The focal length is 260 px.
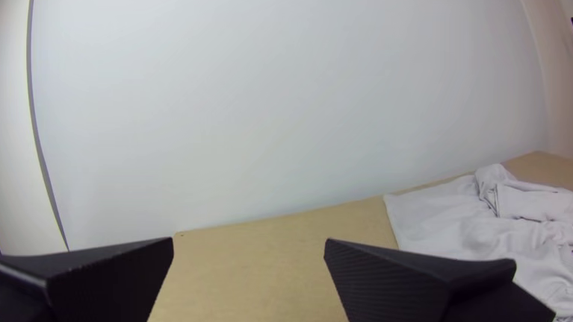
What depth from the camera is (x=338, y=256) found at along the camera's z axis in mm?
98

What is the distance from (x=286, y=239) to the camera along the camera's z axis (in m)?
0.45

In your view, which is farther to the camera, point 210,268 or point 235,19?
point 235,19

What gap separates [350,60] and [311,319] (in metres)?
0.52

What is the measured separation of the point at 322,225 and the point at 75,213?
638 mm

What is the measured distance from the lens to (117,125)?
1.659 ft

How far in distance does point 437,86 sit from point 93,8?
920 millimetres

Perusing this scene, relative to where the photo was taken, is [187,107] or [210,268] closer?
[210,268]

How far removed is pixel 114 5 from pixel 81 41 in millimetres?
128

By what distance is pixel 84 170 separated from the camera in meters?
0.51

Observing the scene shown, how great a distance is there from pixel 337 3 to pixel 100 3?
598 millimetres

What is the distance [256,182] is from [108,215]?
1.288 ft

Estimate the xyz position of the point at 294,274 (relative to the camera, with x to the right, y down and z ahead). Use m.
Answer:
(0.015, 0.156, 0.331)

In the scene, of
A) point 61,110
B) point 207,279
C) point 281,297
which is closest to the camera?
point 281,297

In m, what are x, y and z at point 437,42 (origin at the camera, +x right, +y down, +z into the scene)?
(0.419, -0.324, 0.558)

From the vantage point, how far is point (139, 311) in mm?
63

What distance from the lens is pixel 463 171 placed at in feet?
2.02

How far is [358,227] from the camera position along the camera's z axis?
1.433ft

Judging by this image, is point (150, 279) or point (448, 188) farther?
point (448, 188)

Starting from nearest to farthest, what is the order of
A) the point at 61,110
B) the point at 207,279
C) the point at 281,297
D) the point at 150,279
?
the point at 150,279 < the point at 281,297 < the point at 207,279 < the point at 61,110

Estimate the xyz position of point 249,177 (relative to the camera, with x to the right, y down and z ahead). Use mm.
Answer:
(-79, 37, 559)

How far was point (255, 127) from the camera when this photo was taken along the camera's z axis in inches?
21.47

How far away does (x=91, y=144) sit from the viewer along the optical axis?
0.50m
